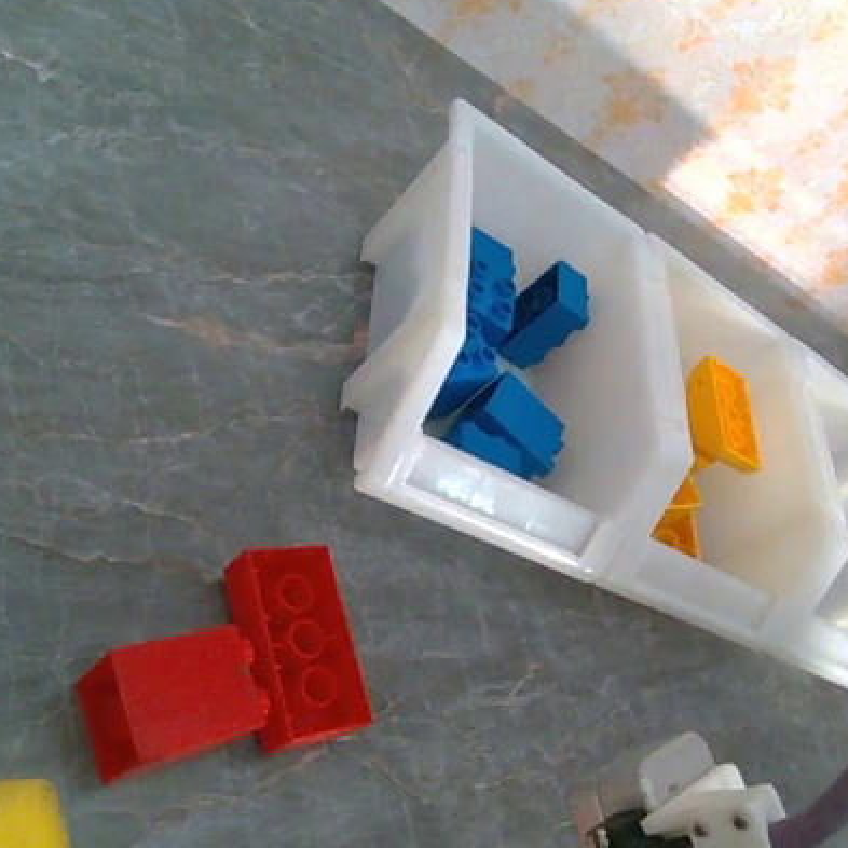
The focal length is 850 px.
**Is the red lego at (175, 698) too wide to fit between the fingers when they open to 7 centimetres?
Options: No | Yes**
No

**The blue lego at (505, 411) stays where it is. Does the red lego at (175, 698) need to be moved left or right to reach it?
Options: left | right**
right

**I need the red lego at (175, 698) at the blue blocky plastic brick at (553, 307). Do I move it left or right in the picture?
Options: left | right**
right

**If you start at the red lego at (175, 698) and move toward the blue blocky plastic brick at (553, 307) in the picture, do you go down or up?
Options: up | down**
up

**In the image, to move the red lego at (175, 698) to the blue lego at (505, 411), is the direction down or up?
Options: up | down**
up

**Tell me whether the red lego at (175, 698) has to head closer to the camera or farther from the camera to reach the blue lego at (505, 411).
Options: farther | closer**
farther

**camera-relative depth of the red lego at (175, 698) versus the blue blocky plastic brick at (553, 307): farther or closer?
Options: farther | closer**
closer

